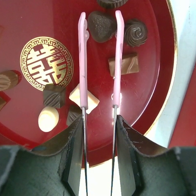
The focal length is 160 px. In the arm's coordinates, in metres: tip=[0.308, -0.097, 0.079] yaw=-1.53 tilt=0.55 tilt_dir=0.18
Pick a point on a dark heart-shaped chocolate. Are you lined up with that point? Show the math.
Dark heart-shaped chocolate: pixel (101, 25)
Where the gripper would land: (104, 96)
Error right in the image ≈ -0.003 m
Error up in the image ≈ 0.084 m
Image right, in the arm's axes = (cos(yaw), sin(yaw)) = (cos(-1.53), sin(-1.53)) = (0.041, -0.999)
Image up, in the arm's axes = (-sin(yaw), cos(yaw)) = (0.999, 0.041)
Move = error right × image right + error up × image up = -0.003 × (0.041, -0.999) + 0.084 × (0.999, 0.041) = (0.084, 0.006) m
Target = tip + move = (0.308, -0.097) + (0.084, 0.006) = (0.392, -0.091) m
Distance to move = √(0.084² + 0.006²) = 0.084 m
Lined up (within 0.02 m)? 0.084 ≥ 0.02, so no
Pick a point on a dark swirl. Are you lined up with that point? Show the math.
Dark swirl: pixel (136, 33)
Where the gripper would land: (104, 96)
Error right in the image ≈ 0.034 m
Error up in the image ≈ 0.076 m
Image right, in the arm's axes = (cos(yaw), sin(yaw)) = (cos(-1.53), sin(-1.53)) = (0.041, -0.999)
Image up, in the arm's axes = (-sin(yaw), cos(yaw)) = (0.999, 0.041)
Move = error right × image right + error up × image up = 0.034 × (0.041, -0.999) + 0.076 × (0.999, 0.041) = (0.077, -0.031) m
Target = tip + move = (0.308, -0.097) + (0.077, -0.031) = (0.385, -0.128) m
Distance to move = √(0.077² + (-0.031)²) = 0.083 m
Lined up (within 0.02 m)? 0.083 ≥ 0.02, so no
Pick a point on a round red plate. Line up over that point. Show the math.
Round red plate: pixel (149, 81)
Where the gripper would land: (104, 96)
Error right in the image ≈ 0.056 m
Error up in the image ≈ 0.021 m
Image right, in the arm's axes = (cos(yaw), sin(yaw)) = (cos(-1.53), sin(-1.53)) = (0.041, -0.999)
Image up, in the arm's axes = (-sin(yaw), cos(yaw)) = (0.999, 0.041)
Move = error right × image right + error up × image up = 0.056 × (0.041, -0.999) + 0.021 × (0.999, 0.041) = (0.023, -0.055) m
Target = tip + move = (0.308, -0.097) + (0.023, -0.055) = (0.331, -0.152) m
Distance to move = √(0.023² + (-0.055)²) = 0.060 m
Already lined up (within 0.02 m)? 0.060 ≥ 0.02, so no
